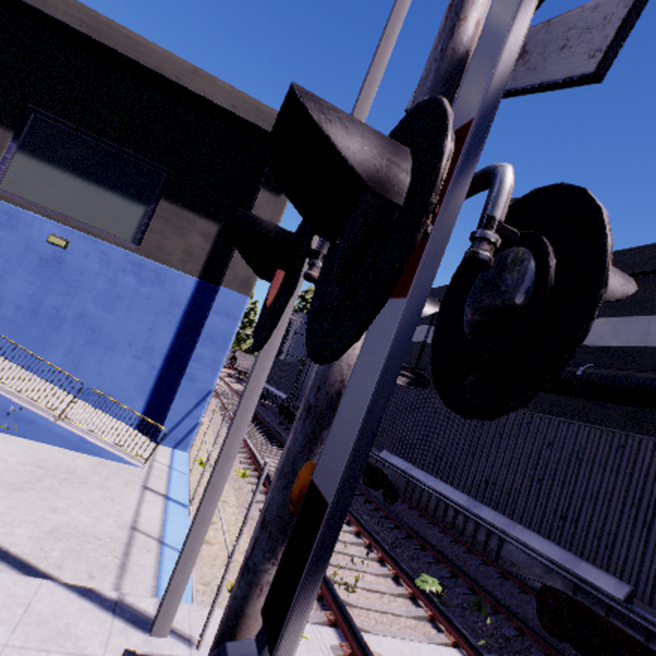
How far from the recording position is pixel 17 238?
14213 millimetres

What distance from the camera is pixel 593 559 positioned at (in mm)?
7920

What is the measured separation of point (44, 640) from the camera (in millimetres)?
4750

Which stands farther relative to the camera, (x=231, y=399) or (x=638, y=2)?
(x=231, y=399)

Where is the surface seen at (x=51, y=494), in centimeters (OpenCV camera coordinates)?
(-453, 278, 847)

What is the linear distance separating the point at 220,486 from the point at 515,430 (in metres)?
7.84

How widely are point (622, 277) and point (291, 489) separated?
4.33 feet

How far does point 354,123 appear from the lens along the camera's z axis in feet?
3.69

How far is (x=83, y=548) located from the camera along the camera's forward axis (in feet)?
22.8

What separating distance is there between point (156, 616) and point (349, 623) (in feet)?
8.41

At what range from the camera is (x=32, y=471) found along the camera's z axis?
927cm

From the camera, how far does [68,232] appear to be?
1455 centimetres

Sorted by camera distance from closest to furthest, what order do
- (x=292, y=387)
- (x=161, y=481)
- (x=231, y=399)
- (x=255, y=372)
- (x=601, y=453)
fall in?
(x=255, y=372) < (x=601, y=453) < (x=161, y=481) < (x=292, y=387) < (x=231, y=399)

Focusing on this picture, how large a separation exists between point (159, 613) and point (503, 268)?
555 centimetres

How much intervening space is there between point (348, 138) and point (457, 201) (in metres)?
0.53

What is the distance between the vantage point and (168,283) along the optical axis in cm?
1524

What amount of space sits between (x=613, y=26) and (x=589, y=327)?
85 cm

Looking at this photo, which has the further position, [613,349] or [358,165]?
[613,349]

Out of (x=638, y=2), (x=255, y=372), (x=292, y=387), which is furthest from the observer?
(x=292, y=387)

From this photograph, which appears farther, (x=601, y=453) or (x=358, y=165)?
(x=601, y=453)

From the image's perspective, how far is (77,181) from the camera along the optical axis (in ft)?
48.4

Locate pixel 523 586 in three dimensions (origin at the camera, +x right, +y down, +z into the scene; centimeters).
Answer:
(491, 644, 1148)

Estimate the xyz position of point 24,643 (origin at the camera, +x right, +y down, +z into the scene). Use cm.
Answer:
(-271, 286, 463)
